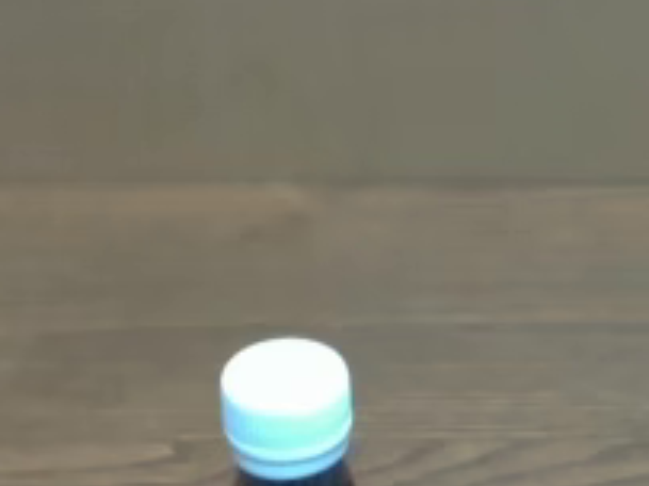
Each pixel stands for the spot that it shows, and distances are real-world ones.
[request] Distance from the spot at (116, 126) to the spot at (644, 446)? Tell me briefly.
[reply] Roughly 36.8 centimeters.
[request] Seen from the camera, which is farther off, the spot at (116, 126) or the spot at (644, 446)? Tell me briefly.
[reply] It's the spot at (116, 126).
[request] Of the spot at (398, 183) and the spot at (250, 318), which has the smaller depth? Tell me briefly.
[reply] The spot at (250, 318), I think.
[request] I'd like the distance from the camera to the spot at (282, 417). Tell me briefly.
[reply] That's 23.2 centimeters.
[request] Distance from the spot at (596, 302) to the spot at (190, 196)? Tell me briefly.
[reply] 25.0 centimeters or so.
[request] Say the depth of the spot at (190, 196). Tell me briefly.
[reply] Looks like 62.0 centimeters.
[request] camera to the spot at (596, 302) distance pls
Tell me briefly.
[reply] 48.8 centimeters or so.
